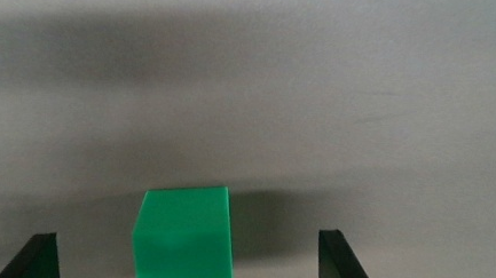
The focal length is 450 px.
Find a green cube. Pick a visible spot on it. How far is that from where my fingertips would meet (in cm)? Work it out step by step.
Where the fingertips would meet: at (189, 239), depth ~ 16.4 cm
Green cube: at (184, 253), depth ~ 14.8 cm
Ahead = object depth - fingertip depth = 14.8 - 16.4 = -1.6 cm
Right of the fingertips ~ 0.0 cm
Down from the fingertips ~ -0.1 cm
Straight-line distance = sqrt(ahead**2 + right**2 + down**2) = sqrt((-1.6)**2 + 0.0**2 + (-0.1)**2) = 1.6 cm
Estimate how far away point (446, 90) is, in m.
0.175
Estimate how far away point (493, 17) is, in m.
0.169
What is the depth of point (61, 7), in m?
0.169
